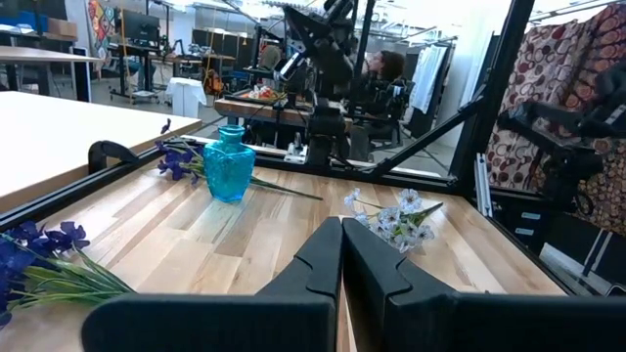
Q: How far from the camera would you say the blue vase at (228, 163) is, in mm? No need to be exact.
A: 511 mm.
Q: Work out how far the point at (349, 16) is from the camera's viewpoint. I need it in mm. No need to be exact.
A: 660 mm.
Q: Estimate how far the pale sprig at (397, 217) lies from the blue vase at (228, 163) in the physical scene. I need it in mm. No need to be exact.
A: 276 mm.
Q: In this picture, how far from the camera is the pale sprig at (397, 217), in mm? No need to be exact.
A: 449 mm.
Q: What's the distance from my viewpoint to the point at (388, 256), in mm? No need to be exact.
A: 75 mm.
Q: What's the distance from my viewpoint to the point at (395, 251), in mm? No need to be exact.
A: 79 mm.
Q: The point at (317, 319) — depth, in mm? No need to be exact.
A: 34 mm.
